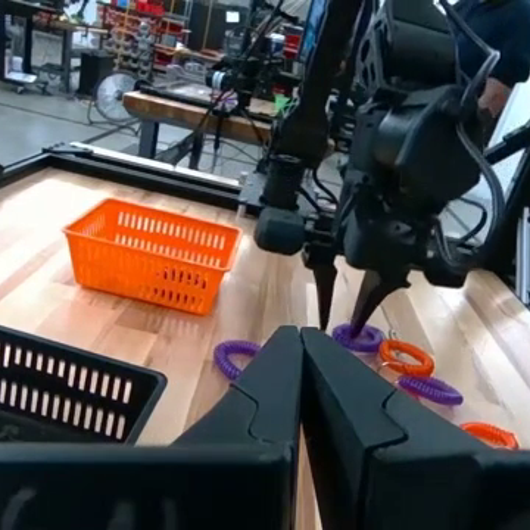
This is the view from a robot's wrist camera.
Q1. After mirroring the image left-to-right, on which side of the gripper, left or right, would the purple spring keychain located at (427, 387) sit?
A1. left

Q2. Would cropping away the right half of the photo leave the orange basket located at (152, 255) in it?
A2. yes

